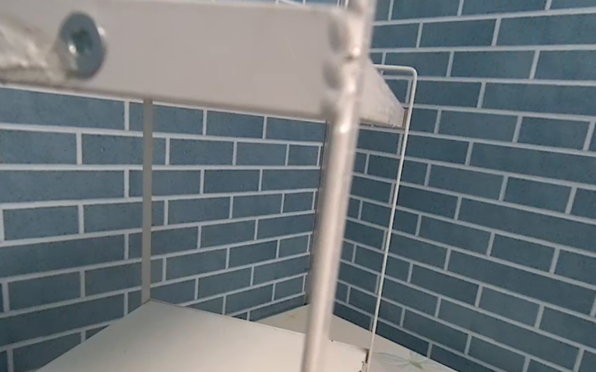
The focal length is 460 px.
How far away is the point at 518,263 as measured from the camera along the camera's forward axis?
2.334ft

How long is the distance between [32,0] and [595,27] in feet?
2.425

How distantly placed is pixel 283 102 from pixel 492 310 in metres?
0.763

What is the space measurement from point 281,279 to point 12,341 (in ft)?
1.630

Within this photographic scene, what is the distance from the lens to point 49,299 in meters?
0.561

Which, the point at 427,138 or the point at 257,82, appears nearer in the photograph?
the point at 257,82

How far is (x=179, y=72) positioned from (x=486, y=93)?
74.7cm

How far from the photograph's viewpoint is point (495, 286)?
733 mm

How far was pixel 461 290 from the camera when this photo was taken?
2.520ft

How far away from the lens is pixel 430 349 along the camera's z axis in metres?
0.803

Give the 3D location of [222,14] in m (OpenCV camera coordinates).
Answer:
(-0.011, -0.023, 0.071)

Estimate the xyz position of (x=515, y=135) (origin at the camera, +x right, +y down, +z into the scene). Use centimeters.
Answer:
(32.2, -6.5, 71.9)

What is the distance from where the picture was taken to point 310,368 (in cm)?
7.7

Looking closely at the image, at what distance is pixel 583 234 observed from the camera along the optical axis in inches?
25.86

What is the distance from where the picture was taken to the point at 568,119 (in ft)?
2.207

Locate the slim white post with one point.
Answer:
[340,177]

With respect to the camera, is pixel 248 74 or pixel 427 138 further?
pixel 427 138

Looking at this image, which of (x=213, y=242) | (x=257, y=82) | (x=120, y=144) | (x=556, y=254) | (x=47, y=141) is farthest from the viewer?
(x=213, y=242)
